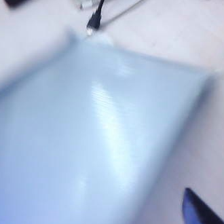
The bag near (79, 129) lies roughly 13.6 in from the fingertips.
